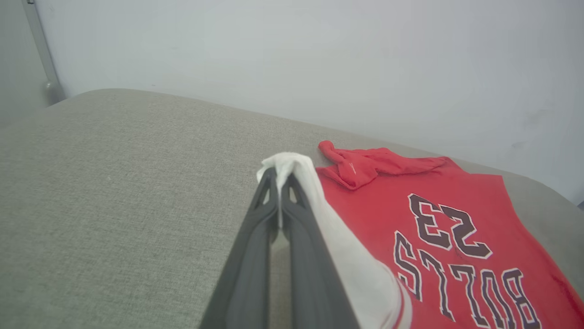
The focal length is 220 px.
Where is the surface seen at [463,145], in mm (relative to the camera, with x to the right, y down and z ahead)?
(553, -35, 699)

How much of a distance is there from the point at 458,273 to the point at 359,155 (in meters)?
0.181

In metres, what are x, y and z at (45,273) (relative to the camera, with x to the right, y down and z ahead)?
(-0.180, 0.086, 0.152)

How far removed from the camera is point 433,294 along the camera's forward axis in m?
0.202

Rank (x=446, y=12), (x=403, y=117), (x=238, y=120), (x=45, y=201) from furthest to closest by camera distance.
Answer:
(x=403, y=117) > (x=446, y=12) > (x=238, y=120) > (x=45, y=201)

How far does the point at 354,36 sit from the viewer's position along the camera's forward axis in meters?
0.533

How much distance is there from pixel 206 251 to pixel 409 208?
250 mm

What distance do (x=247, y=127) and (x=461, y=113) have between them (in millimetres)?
633

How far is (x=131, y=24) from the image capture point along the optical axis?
1.711 ft

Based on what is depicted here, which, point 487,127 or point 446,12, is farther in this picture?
point 487,127

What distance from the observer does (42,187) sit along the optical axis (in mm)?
205

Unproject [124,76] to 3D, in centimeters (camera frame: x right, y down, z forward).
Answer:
(-44.7, -21.7, 59.0)

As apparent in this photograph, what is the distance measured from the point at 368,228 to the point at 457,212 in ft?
0.538

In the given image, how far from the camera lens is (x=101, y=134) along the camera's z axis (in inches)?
11.24

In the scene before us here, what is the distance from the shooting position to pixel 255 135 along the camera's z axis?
364 millimetres

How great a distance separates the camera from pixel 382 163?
340mm

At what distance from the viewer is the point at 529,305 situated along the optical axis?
214 mm

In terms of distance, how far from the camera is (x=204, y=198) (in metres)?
0.232

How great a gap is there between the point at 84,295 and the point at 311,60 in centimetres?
57.2

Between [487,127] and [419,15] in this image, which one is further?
[487,127]

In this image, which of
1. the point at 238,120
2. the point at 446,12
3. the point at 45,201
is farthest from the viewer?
the point at 446,12

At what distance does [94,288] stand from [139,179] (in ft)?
0.367

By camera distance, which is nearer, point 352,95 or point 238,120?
point 238,120
